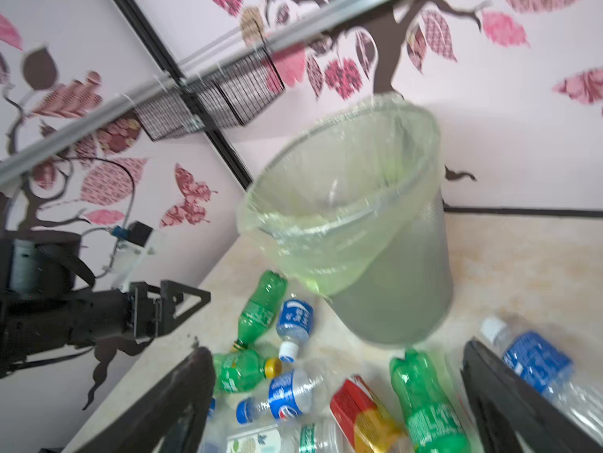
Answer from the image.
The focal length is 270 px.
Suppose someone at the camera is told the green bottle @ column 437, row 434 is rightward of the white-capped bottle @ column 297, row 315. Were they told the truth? yes
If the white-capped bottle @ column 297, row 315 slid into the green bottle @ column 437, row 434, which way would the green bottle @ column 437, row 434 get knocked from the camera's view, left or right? right
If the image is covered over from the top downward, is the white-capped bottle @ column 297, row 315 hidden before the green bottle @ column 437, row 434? yes
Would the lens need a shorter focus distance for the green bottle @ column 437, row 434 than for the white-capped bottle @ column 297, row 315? yes
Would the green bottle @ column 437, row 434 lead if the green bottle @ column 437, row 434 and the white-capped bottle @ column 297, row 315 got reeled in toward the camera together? yes
